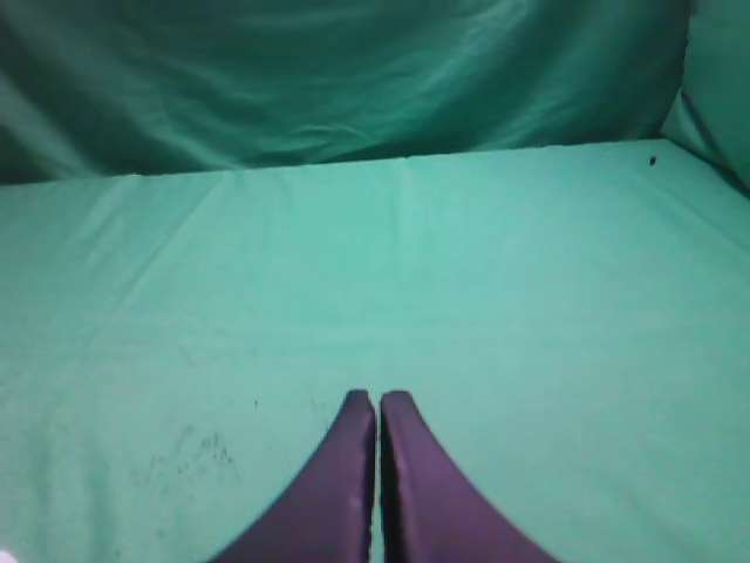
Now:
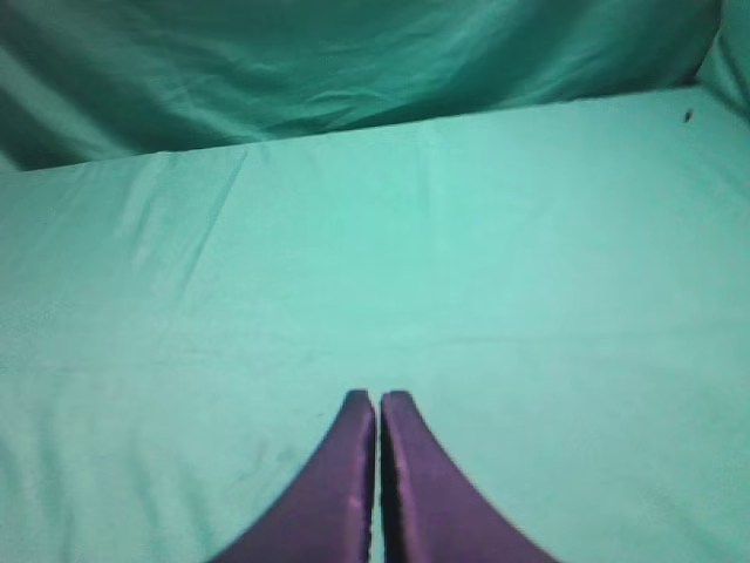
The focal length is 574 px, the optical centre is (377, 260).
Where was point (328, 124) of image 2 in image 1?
[306, 159]
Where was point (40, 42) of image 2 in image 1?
[27, 57]
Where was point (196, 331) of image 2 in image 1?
[135, 325]
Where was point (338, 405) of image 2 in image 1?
[277, 395]
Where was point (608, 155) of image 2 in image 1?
[577, 188]
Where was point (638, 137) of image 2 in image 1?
[605, 176]
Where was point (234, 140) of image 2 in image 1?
[211, 168]
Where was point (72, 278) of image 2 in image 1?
[15, 275]
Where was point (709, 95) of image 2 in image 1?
[674, 145]
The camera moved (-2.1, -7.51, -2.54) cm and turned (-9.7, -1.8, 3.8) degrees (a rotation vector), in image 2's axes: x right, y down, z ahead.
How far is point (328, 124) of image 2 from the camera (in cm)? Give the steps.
Same point in image 1: (306, 159)
Lens distortion: small
Without the rotation = (306, 159) rotated by (9.7, 1.8, -3.8) degrees = (311, 60)
Parallax in y = 60 - 124 = -64 px
Pixels from centre = 60 - 260 = -200 px
Depth = (focal length * move down - pixels from centre * move ahead) / parallax = (574 * (-7.51) - (-200) * (-2.54)) / (-64) = (-4310.74 - 508) / (-64) = -4818.74 / (-64) = 75.3 cm
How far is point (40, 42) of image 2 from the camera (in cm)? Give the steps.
Same point in image 1: (27, 57)
Lens distortion: small
Without the rotation = (27, 57) rotated by (9.7, 1.8, -3.8) degrees = (10, -30)
Parallax in y = -30 - 42 = -72 px
Pixels from centre = -30 - 260 = -290 px
Depth = (focal length * move down - pixels from centre * move ahead) / parallax = (574 * (-7.51) - (-290) * (-2.54)) / (-72) = (-4310.74 - 736.6) / (-72) = -5047.34 / (-72) = 70.1 cm
